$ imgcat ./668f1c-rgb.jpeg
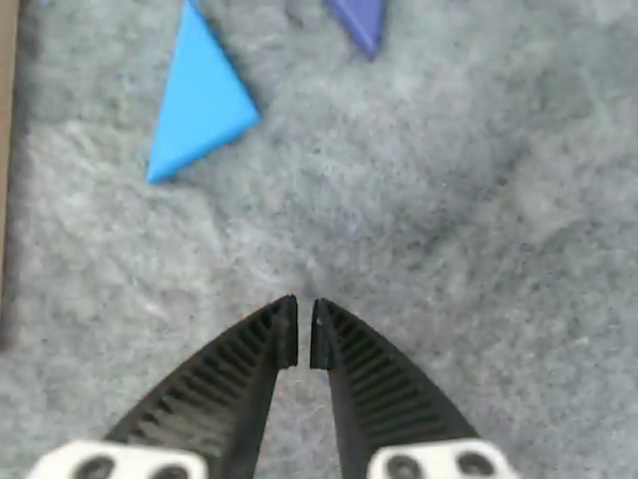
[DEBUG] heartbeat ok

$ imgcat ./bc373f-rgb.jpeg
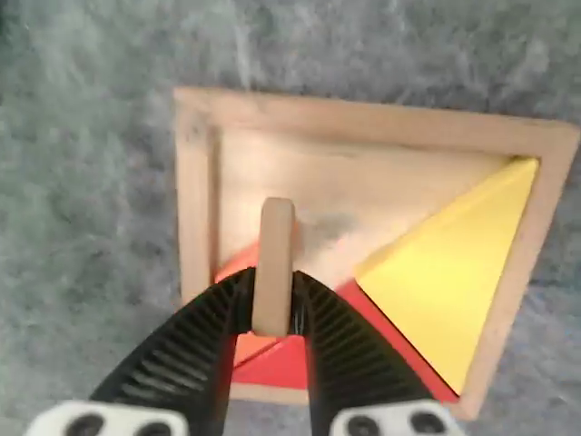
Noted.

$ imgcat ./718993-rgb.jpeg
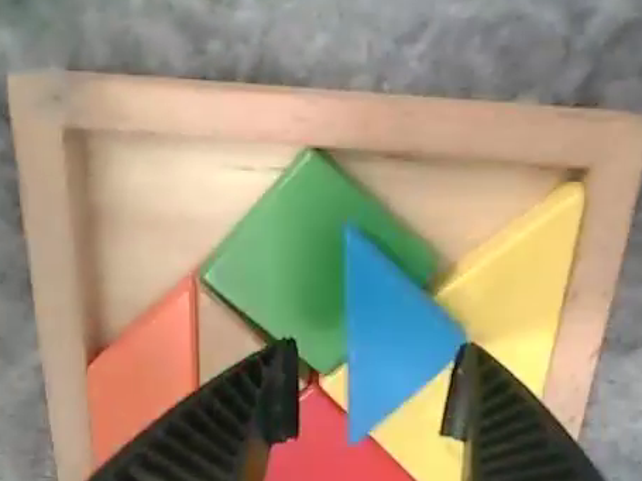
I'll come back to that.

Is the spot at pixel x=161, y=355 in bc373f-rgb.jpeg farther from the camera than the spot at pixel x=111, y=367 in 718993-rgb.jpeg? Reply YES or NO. NO
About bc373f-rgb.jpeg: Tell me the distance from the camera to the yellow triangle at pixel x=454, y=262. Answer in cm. 14.1 cm
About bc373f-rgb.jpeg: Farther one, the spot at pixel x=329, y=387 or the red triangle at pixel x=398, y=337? The red triangle at pixel x=398, y=337
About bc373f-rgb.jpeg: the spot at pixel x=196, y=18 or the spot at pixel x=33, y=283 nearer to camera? The spot at pixel x=196, y=18
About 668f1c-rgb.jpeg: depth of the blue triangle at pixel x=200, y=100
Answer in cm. 11.7 cm
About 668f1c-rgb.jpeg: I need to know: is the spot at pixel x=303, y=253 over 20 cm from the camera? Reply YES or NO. NO
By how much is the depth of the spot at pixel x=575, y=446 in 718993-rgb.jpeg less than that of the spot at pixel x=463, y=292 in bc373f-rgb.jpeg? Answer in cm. 5.0 cm
